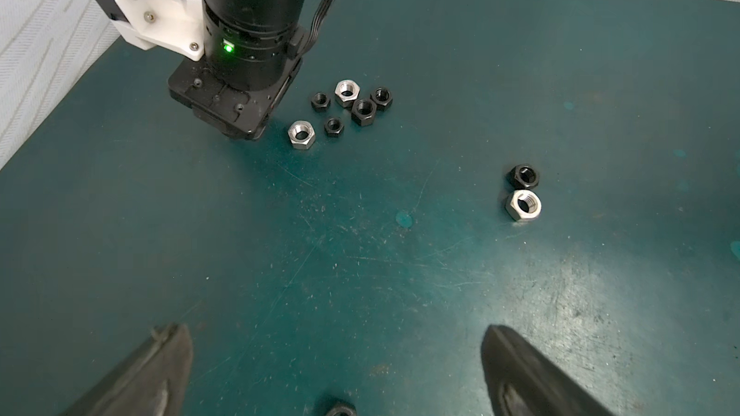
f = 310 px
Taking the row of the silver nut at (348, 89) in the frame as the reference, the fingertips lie below it.
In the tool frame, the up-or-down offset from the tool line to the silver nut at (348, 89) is 1 centimeter up.
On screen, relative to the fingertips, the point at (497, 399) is lower.
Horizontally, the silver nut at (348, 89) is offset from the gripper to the right.
